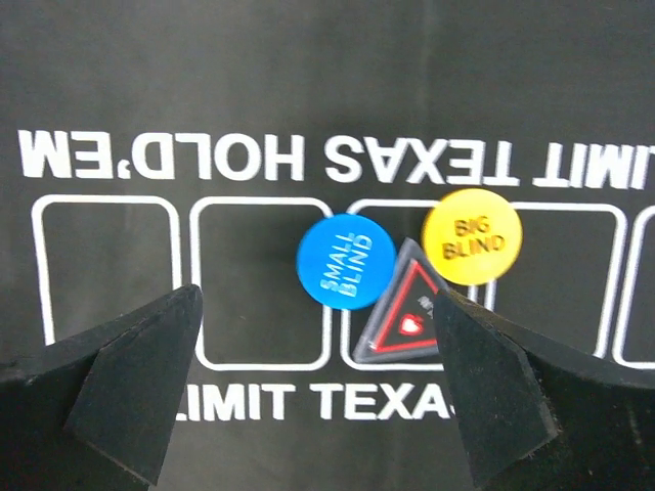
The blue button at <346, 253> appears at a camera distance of 20.5 cm.
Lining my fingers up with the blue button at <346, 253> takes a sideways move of 1.4 cm right.
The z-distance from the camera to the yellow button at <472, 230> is 20.7 cm.
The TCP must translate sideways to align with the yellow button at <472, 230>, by 7.8 cm right.
